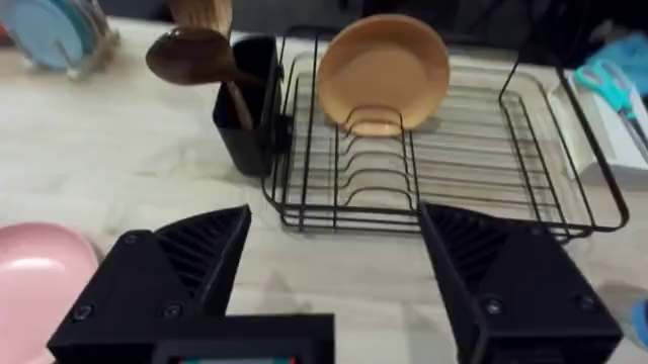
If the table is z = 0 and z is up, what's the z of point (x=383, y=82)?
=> Its height is 73mm.
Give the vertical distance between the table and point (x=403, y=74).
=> It's 86mm up.
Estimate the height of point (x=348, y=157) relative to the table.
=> Its height is 0mm.
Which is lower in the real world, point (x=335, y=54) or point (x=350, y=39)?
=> Point (x=335, y=54) is lower.
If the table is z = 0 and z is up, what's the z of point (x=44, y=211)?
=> Its height is 0mm.
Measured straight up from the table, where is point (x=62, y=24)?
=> It's 82mm up.
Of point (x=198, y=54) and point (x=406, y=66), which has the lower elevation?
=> Point (x=406, y=66) is lower.
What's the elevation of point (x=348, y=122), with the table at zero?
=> Its height is 21mm.
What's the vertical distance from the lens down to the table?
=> It's 424mm up.
